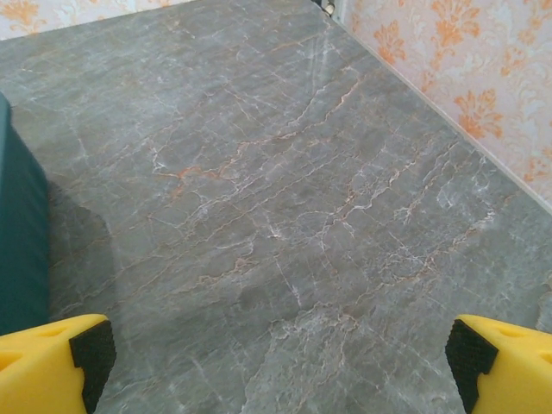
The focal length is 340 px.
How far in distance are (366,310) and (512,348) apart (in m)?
0.116

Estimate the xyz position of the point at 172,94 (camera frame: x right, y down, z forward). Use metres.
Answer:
(-0.094, -0.096, 0.293)

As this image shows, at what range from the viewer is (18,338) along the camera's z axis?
7.5 centimetres

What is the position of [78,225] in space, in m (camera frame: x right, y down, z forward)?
(-0.130, 0.014, 0.215)

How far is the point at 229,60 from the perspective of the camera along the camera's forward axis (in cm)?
32.3

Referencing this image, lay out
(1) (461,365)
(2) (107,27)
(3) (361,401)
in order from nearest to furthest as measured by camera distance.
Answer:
(1) (461,365) → (3) (361,401) → (2) (107,27)

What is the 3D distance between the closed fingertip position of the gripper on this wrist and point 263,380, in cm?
8.7

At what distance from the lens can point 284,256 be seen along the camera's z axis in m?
0.202

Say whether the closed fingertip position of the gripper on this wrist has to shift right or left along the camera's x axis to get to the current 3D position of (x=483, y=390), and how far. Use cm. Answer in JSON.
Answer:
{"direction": "right", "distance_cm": 4.8}

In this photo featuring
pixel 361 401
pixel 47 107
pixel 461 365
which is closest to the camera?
pixel 461 365

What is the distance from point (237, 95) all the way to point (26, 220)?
0.600 feet

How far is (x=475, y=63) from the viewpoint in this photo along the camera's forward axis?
29.9 centimetres

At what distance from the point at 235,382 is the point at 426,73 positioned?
0.345 meters

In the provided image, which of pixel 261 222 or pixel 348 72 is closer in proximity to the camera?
pixel 261 222

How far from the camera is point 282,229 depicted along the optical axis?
213 millimetres

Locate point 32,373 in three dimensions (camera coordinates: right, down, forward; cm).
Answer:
(-4.8, 3.2, 6.4)

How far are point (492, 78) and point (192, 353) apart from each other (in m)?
0.317

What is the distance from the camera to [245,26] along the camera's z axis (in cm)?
36.1

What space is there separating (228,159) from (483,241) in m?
0.178

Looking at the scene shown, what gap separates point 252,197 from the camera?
0.749 ft

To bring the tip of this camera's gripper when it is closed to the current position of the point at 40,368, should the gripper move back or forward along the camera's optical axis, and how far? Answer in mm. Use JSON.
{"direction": "back", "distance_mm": 27}

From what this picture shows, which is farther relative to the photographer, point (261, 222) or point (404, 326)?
point (261, 222)

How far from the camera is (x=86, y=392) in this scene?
0.082 m

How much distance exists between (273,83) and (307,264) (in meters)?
0.178

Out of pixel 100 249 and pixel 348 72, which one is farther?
pixel 348 72

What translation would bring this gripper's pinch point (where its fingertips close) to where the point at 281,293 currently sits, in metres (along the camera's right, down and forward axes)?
(0.001, 0.015, 0.095)

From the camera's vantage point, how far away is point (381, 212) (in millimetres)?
220
